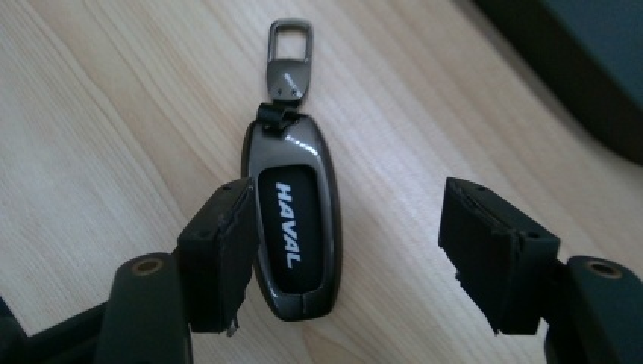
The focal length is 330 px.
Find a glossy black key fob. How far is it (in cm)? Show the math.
Pixel: (287, 156)
Endpoints: (281, 107), (307, 319)
Apparent size = √((307 - 281)² + (319 - 107)²) = 214 px
Physical size ≈ 9.2 cm
Depth = focal length × physical size / apparent size = 330 × 9.2 / 214 = 14.2 cm
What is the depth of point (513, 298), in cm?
6.9
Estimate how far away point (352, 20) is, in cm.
16.6
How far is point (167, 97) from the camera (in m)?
0.160
